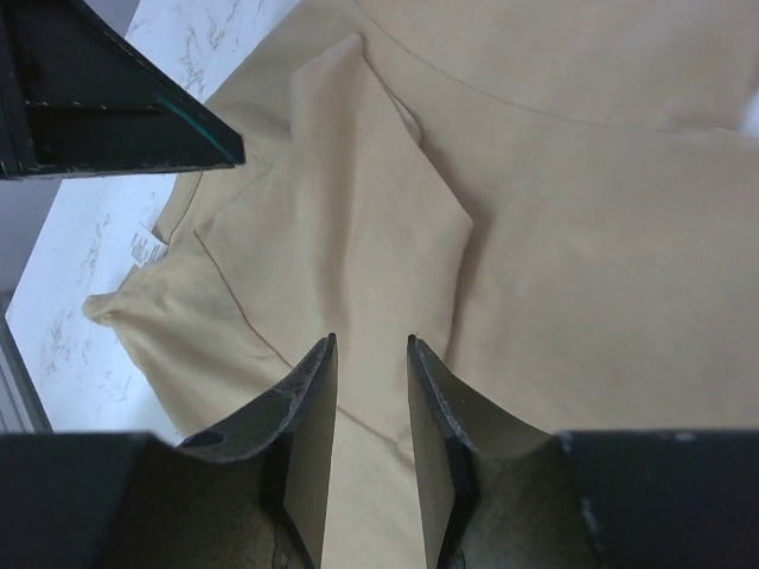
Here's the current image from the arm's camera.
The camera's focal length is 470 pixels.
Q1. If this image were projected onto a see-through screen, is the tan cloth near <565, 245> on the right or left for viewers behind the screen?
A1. left

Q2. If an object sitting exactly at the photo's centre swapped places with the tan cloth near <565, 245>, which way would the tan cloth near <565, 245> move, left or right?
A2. left

